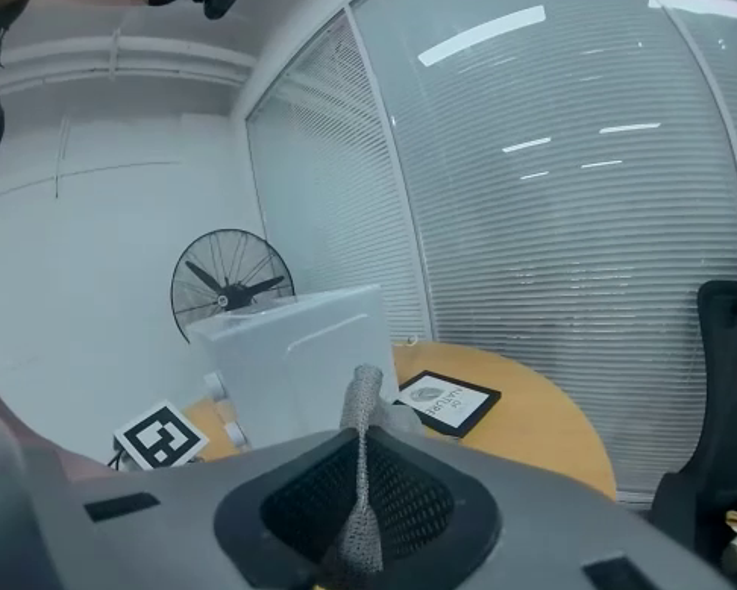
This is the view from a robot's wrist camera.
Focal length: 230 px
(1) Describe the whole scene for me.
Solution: The photo shows a room with white walls and large glass panels backed by horizontal blinds. A round-edged wooden table holds a white box-like appliance and a black-framed print, with a fan behind them and a dark chair to the right. In the foreground is the grey and black gripper, with a grey textured piece of fabric in front of it.
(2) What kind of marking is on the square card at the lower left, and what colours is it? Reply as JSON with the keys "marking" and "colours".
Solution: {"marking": "square blocky fiducial-style pattern", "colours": ["black", "white"]}
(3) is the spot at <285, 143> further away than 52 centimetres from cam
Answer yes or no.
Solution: yes
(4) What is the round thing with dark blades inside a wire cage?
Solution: An electric fan
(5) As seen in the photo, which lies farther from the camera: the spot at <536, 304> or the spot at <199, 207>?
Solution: spot at <199, 207>
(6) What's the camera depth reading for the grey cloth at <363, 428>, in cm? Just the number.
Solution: 9.4
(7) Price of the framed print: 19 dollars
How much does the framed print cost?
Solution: The framed print costs 19 dollars.
